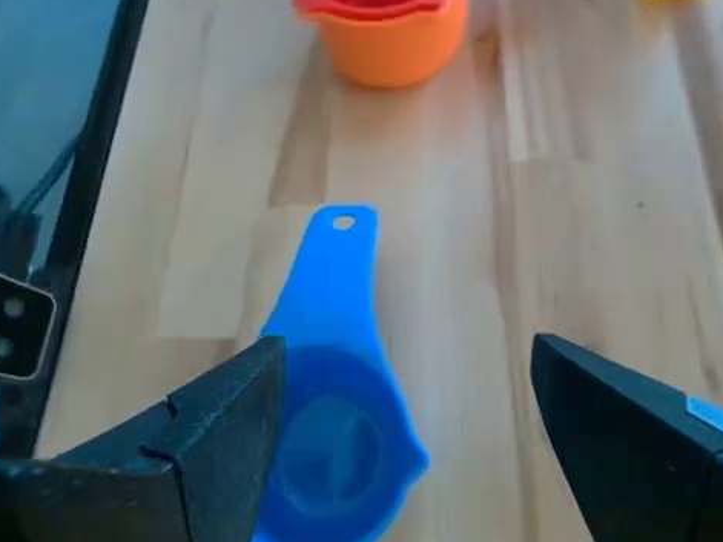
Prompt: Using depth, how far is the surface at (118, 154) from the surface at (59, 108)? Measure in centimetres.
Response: About 6.2cm.

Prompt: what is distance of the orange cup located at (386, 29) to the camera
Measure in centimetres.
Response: About 22.7cm.

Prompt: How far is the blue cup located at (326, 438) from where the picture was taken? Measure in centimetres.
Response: About 19.8cm.

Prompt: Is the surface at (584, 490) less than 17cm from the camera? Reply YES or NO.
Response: YES.

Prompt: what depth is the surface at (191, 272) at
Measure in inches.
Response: About 10.0in.

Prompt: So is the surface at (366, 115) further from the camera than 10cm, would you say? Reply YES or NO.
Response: YES.

